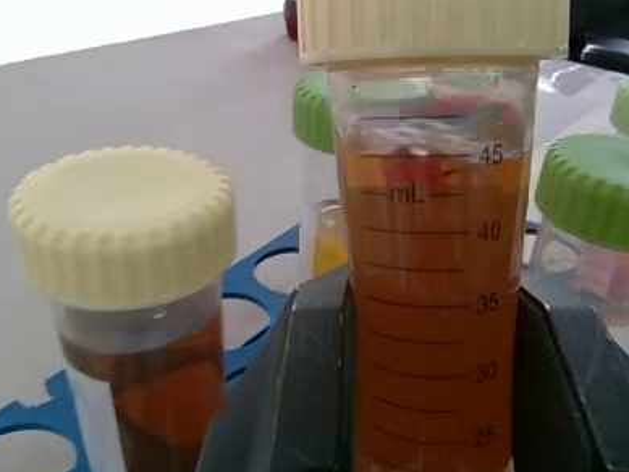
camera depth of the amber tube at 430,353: 7.9 cm
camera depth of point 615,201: 12.0 cm
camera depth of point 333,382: 6.8 cm
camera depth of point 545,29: 7.0 cm
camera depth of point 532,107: 7.7 cm
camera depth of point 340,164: 8.3 cm
